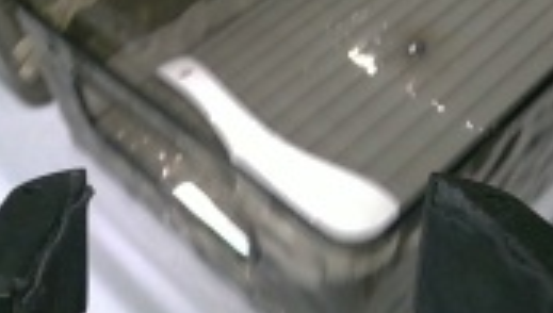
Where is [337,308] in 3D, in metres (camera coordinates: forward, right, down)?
(0.177, 0.015, 0.038)

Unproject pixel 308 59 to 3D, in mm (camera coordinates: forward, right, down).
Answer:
(298, 12, -41)

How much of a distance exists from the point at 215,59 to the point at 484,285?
0.749 feet

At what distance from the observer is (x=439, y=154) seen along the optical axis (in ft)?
0.857

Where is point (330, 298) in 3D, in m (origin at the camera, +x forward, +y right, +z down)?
(0.175, 0.013, 0.035)

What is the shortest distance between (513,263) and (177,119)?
111mm

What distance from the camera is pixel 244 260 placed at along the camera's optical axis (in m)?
0.204

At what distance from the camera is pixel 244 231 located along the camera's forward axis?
0.621ft

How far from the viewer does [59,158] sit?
27.2cm

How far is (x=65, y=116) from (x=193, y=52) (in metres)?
0.071

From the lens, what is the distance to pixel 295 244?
16.9 centimetres

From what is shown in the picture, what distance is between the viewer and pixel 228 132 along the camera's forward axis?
0.256 metres

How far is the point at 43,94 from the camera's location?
28.8 centimetres

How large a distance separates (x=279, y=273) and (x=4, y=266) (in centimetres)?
12.4

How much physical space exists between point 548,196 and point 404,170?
4.7 cm

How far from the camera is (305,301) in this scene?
0.188m

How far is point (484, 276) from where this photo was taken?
0.284 ft

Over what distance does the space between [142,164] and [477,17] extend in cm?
16.4
